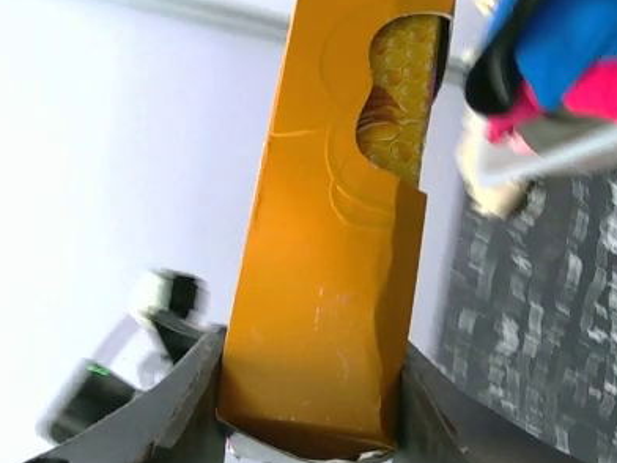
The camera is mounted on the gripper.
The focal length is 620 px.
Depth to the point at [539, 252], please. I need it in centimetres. 64.0 centimetres
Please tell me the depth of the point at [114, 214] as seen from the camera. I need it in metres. 0.921 metres
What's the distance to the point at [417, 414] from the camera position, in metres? 0.090 metres
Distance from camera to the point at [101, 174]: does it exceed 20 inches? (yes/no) Yes
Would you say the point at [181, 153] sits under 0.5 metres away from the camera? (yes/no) No
